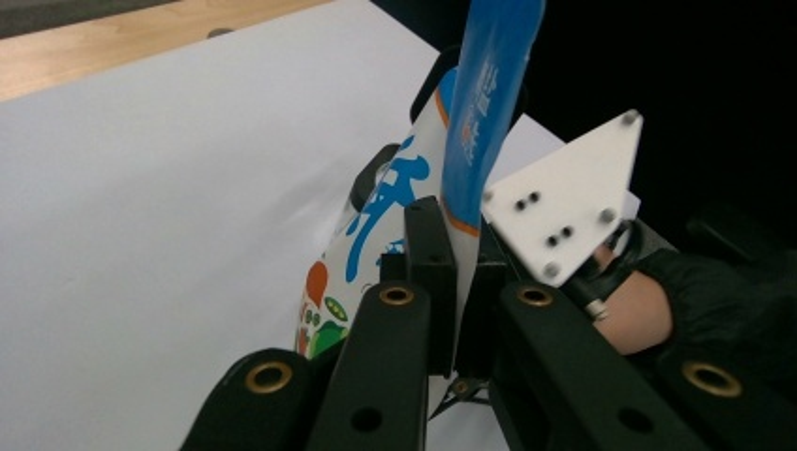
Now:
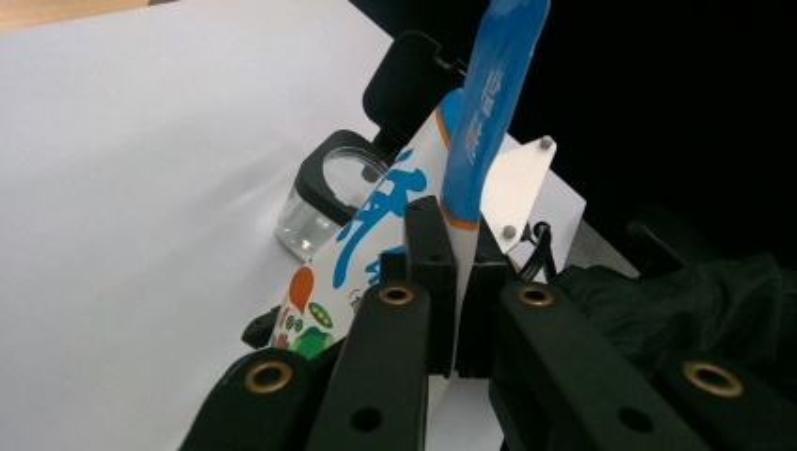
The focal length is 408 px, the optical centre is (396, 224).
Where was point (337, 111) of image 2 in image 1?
[385, 126]
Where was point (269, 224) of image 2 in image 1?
[326, 235]
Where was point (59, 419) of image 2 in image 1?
[151, 412]
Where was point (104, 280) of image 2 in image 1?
[183, 289]
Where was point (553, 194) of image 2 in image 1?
hidden
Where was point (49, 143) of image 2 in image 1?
[135, 168]
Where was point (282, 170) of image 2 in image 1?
[334, 183]
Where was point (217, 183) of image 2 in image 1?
[277, 198]
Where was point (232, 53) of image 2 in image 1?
[286, 76]
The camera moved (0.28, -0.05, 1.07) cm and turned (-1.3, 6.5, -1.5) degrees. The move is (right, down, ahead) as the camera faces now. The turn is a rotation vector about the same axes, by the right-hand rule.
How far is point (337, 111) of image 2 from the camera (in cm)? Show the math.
Same point in image 1: (385, 126)
Lens distortion: small
With the camera's turn undone = (385, 126) rotated by (1.3, -6.5, 1.5) degrees = (341, 114)
Shift in x = 341 − 337 = 4 px, too small to triangulate
Estimated depth ≈ 44.3 cm
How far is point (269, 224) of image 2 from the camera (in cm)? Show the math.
Same point in image 1: (326, 235)
Lens distortion: small
With the camera's turn undone = (326, 235) rotated by (1.3, -6.5, 1.5) degrees = (277, 223)
Shift in x = 277 − 269 = 8 px, too small to triangulate
Estimated depth ≈ 32.8 cm
